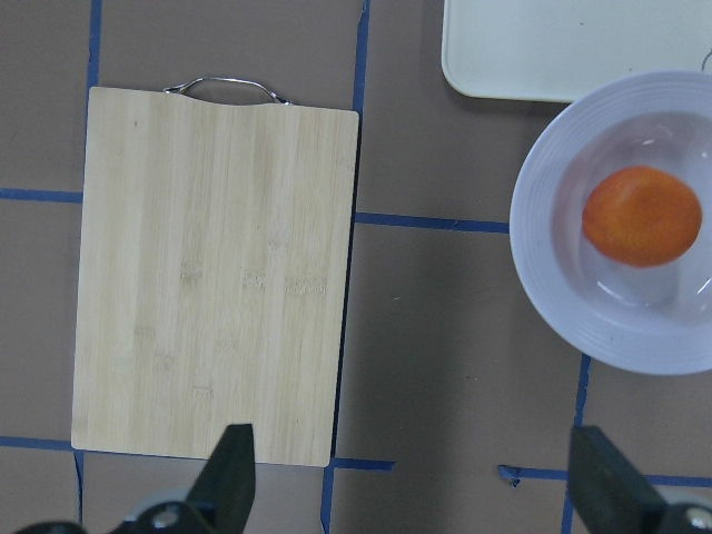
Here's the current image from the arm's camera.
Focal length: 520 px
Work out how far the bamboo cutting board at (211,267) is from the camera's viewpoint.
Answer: ~477 mm
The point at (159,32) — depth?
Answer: ~466 mm
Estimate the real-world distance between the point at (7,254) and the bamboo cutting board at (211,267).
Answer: ~192 mm
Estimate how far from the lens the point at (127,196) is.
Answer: ~471 mm
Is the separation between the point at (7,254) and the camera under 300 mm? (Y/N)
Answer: N
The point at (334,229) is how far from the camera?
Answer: ~477 mm
